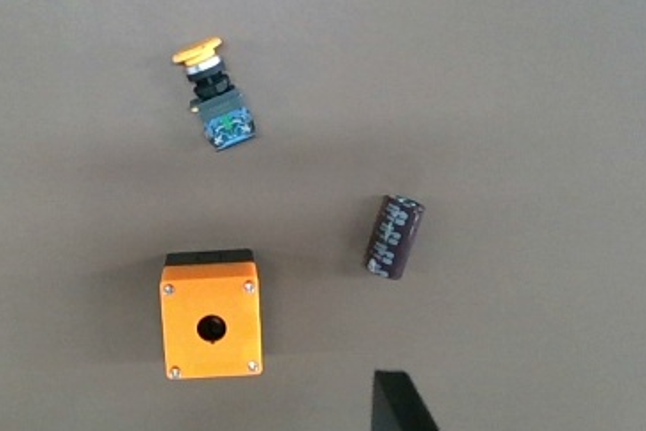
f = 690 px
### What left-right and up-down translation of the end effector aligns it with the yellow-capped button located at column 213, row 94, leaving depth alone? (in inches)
Right by 0.3 inches, then up by 2.0 inches.

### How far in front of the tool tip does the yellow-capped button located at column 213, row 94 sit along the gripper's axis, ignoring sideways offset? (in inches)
14.2 inches.

